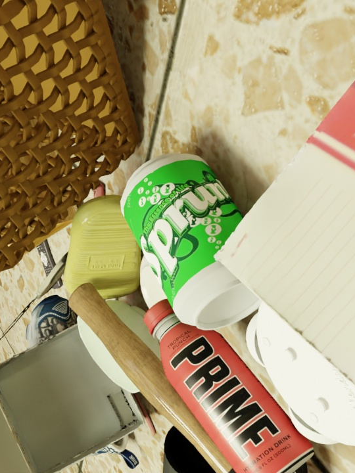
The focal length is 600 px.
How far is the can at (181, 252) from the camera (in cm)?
50.9
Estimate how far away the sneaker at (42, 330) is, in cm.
88.9
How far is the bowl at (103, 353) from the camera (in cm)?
72.7
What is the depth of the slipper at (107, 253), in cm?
68.6
